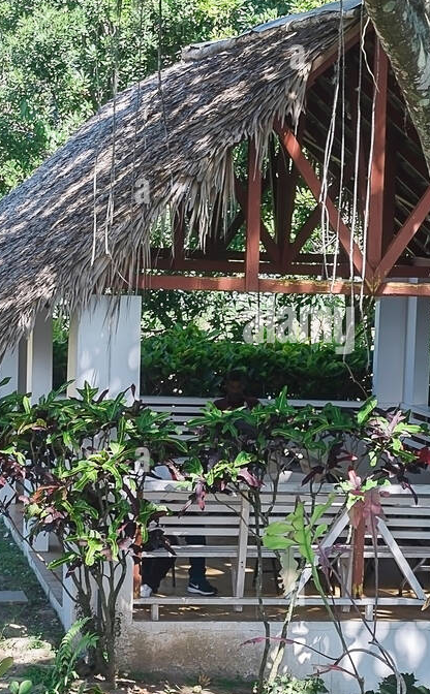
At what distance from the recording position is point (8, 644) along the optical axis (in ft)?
24.4

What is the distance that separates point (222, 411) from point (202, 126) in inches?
57.3

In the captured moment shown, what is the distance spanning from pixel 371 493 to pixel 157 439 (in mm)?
1780

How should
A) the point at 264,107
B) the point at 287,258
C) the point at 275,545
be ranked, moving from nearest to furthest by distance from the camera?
1. the point at 275,545
2. the point at 264,107
3. the point at 287,258

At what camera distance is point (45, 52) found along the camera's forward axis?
14.5 meters

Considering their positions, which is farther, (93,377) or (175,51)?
(175,51)

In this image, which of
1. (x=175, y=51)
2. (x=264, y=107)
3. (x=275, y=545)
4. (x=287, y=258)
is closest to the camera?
(x=275, y=545)

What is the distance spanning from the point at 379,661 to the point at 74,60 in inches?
358

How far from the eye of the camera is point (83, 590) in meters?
7.07

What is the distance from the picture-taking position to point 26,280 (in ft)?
22.2

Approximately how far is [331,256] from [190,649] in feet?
13.8

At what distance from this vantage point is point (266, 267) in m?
9.67

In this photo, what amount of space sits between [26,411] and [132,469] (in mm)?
603

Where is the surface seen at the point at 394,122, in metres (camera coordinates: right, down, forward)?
(1.05, -1.32, 7.70)

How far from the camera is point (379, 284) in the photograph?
691 centimetres

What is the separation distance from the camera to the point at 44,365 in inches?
393

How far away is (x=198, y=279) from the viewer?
6813 millimetres

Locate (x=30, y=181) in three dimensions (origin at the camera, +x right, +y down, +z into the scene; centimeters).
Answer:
(-150, -136, 1090)

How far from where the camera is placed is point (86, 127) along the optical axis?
435 inches

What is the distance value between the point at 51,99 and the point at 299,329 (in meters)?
3.85

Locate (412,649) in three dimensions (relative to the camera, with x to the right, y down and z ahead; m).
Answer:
(1.09, 1.66, 7.13)

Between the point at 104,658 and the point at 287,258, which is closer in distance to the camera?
the point at 104,658

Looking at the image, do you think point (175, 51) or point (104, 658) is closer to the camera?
point (104, 658)
